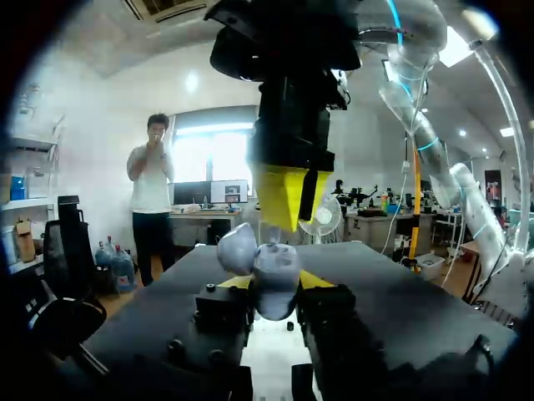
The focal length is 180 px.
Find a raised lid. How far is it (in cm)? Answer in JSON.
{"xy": [238, 247], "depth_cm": 8.8}
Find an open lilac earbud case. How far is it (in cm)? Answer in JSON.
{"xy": [277, 274], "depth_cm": 8.4}
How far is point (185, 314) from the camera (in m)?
0.24
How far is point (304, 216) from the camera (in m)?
0.12
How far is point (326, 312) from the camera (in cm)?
7.0
